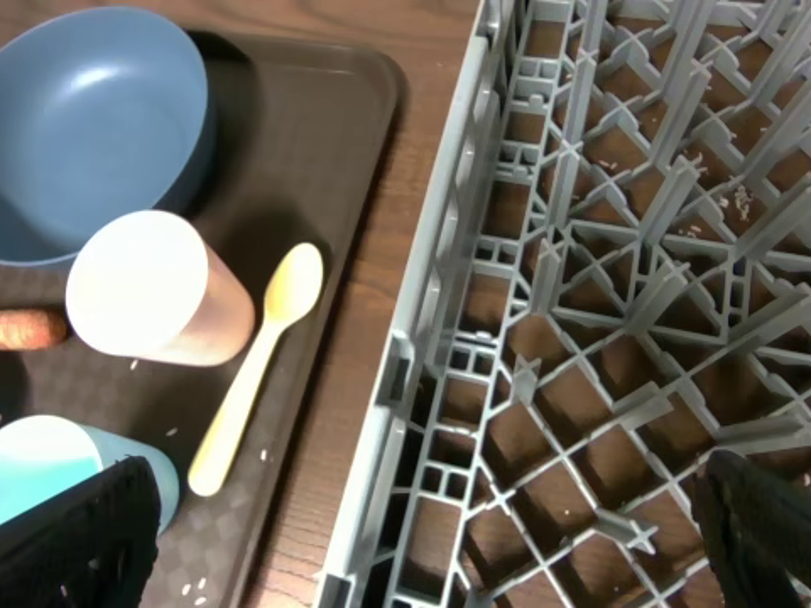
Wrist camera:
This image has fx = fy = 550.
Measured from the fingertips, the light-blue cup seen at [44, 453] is 25.6 cm away.
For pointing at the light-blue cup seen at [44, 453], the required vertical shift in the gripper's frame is down.
